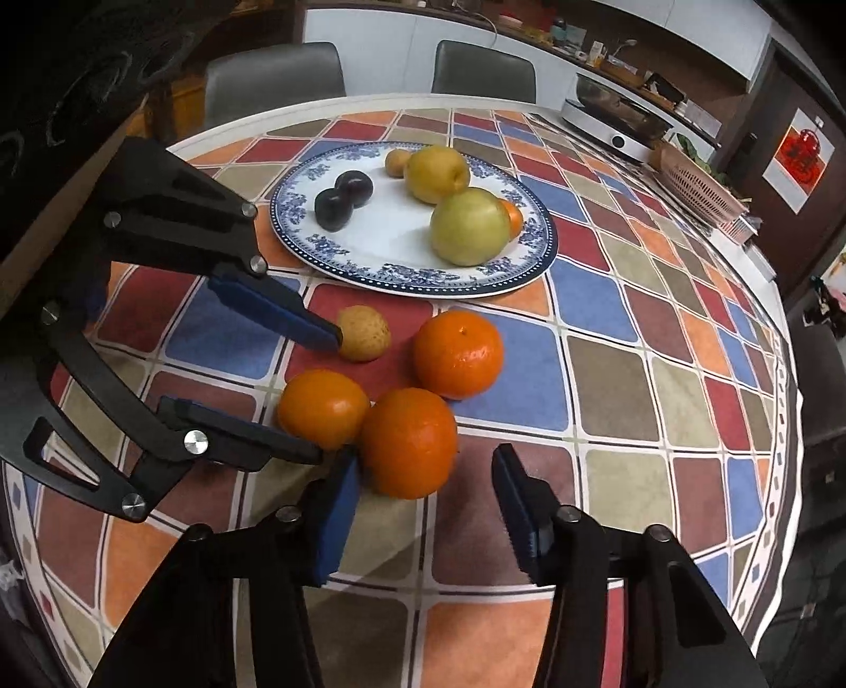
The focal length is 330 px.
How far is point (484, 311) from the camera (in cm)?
18.8
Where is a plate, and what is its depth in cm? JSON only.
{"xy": [383, 252], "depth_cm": 19.5}
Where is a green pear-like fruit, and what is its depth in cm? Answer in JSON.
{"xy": [471, 228], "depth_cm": 16.9}
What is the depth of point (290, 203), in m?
0.198
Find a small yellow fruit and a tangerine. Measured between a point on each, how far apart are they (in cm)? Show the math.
Small yellow fruit: pixel (362, 326), depth ≈ 14.2 cm
Tangerine: pixel (410, 433), depth ≈ 10.4 cm
Gap across the image ≈ 4.6 cm
Depth gap = 14.2 − 10.4 = 3.8 cm
Straight-line distance = √(gap across the image² + depth gap²) = √(4.6² + 3.8²) = 6.0 cm
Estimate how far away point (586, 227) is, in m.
0.277
